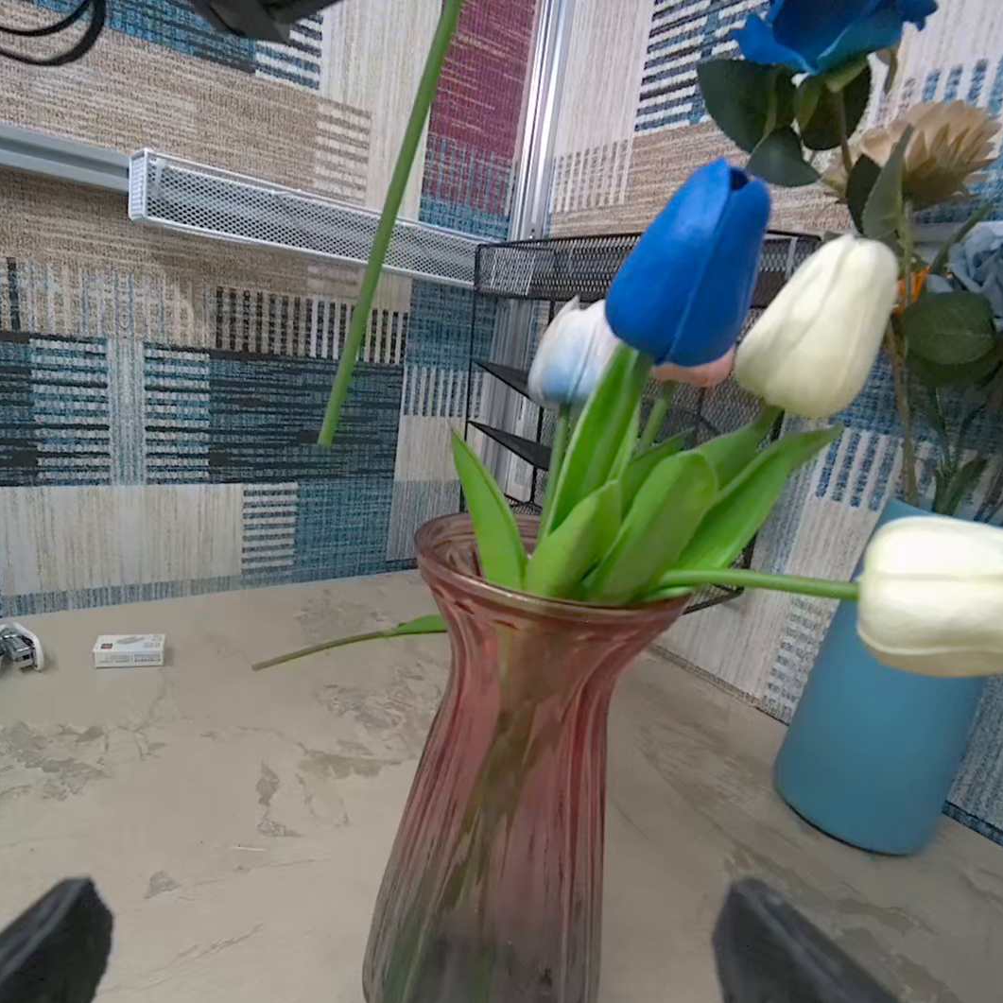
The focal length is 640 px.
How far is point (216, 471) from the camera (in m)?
0.756
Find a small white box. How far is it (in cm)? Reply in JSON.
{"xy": [115, 648], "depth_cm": 56.3}
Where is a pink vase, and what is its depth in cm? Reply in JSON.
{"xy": [481, 951], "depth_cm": 24.3}
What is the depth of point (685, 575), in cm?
19.2
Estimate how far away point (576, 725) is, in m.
0.224
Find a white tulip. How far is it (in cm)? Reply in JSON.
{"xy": [966, 608], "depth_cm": 14.4}
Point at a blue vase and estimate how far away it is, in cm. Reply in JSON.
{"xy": [878, 734], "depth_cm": 41.2}
